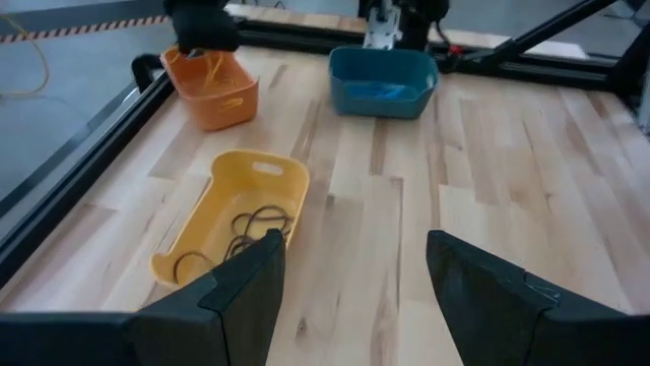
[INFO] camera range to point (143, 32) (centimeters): 243
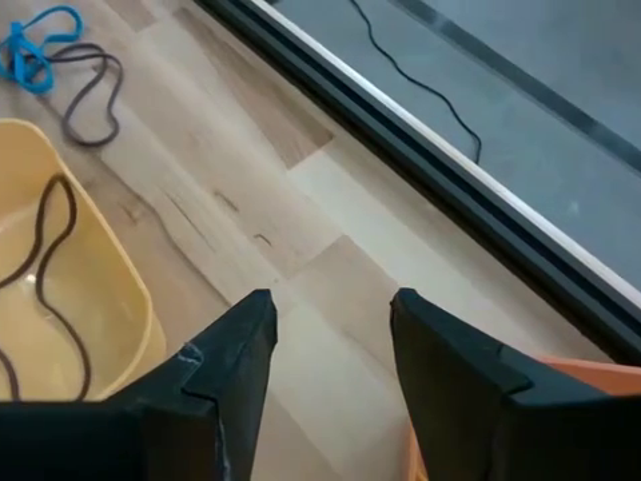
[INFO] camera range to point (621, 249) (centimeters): 123
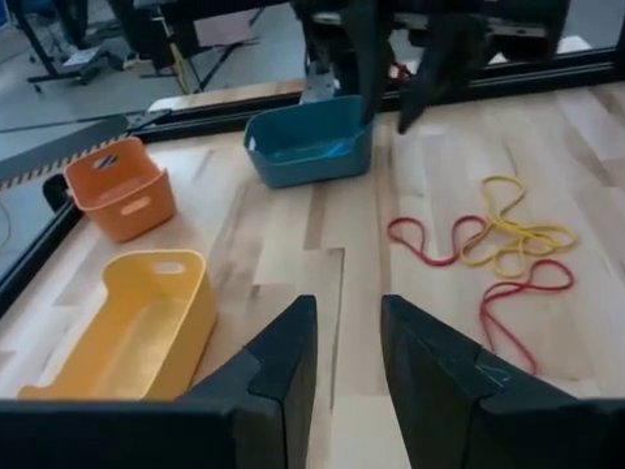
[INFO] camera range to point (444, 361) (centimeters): 7
